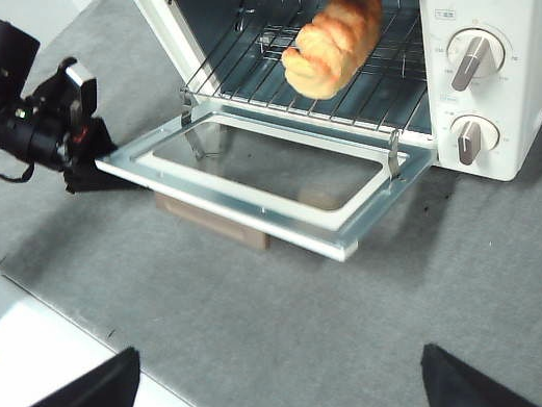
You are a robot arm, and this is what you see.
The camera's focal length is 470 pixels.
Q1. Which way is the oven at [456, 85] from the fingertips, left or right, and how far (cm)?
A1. 11.6 right

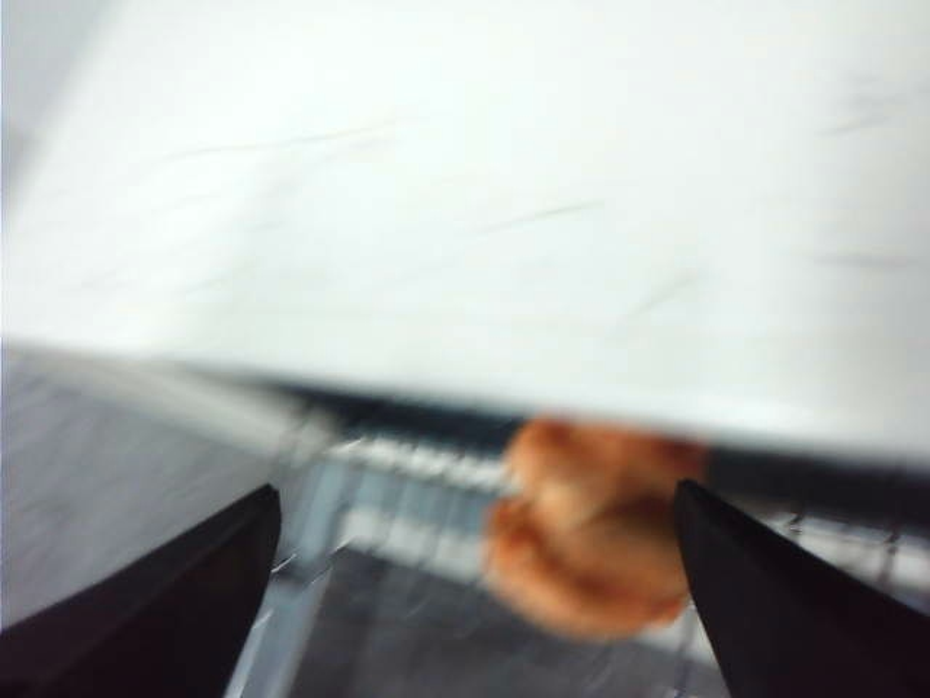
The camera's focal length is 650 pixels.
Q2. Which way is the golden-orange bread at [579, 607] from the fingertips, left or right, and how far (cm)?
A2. 2.4 right

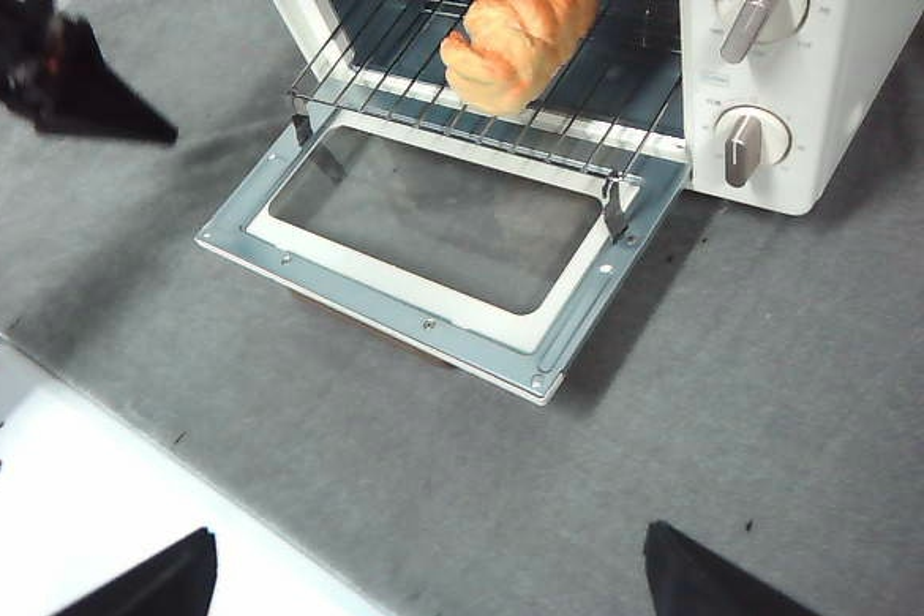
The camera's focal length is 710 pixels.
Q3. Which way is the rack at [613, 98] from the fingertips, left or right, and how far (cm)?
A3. 11.4 right

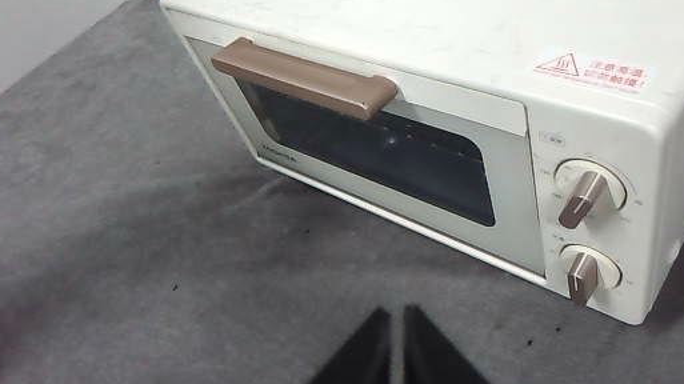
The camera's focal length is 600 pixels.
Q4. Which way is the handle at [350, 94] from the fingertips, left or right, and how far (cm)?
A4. 2.6 left

